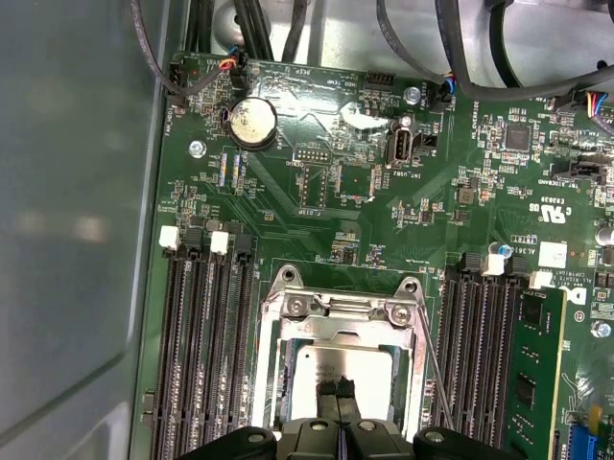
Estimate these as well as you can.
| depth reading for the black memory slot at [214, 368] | 0.168 meters |
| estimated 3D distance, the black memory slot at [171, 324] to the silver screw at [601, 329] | 0.198 meters |
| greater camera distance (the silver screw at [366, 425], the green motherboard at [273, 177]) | the green motherboard |
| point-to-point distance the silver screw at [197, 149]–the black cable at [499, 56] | 0.149 meters |
